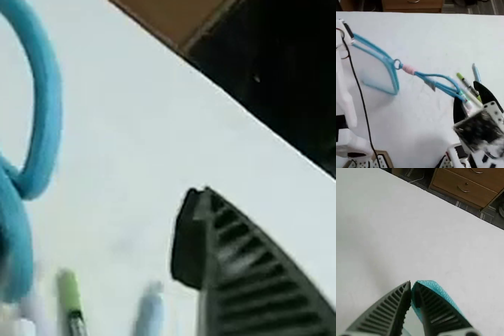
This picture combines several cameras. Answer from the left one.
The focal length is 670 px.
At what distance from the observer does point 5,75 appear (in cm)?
48.5

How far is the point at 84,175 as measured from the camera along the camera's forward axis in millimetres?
482

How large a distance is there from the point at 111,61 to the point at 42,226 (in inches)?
7.14

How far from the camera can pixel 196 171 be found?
0.555 meters

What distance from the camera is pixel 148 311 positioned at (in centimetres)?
45.4

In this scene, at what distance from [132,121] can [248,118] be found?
0.139 metres

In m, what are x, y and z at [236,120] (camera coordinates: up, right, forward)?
(0.044, 0.062, 0.622)

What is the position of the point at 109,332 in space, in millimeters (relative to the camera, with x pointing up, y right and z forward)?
(-102, -37, 429)

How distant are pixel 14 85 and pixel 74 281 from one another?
0.502ft

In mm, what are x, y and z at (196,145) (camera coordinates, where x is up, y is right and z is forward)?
(19, 23, 571)

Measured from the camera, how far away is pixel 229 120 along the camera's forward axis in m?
0.616

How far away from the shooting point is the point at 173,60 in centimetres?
61.6

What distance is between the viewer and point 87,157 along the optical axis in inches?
19.42

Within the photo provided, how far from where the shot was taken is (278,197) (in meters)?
0.597

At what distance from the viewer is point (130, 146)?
0.525 meters
